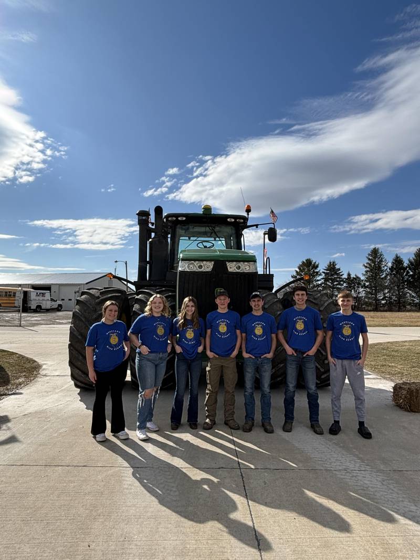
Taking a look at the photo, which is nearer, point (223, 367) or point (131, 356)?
point (223, 367)

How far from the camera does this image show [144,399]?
3.96m

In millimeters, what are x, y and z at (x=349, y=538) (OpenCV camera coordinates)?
(909, 1688, 2283)

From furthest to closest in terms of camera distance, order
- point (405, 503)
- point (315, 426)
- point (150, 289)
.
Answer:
point (150, 289)
point (315, 426)
point (405, 503)

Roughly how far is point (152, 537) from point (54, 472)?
127cm

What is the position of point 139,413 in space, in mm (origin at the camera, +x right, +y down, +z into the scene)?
(-794, 1500, 3938)

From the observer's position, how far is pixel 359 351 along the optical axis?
13.7 ft

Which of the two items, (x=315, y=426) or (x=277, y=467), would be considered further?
(x=315, y=426)

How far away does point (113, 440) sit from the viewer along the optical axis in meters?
3.79

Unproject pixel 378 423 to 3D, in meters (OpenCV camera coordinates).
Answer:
(2.13, 1.82, 4.42)

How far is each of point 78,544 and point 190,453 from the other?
1429mm

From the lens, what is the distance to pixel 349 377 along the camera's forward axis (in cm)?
417

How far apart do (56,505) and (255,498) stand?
1494mm

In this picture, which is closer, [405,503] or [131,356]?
[405,503]

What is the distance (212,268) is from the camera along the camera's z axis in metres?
5.01

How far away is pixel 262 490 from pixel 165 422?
182cm

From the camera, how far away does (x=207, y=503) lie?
263 cm

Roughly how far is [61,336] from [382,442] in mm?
12928

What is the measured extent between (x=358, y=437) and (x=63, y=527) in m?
3.12

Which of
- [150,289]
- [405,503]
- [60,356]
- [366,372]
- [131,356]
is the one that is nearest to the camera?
[405,503]

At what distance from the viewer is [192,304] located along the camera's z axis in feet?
13.9

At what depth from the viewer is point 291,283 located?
6473 millimetres

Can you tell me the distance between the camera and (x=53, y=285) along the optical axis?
153ft
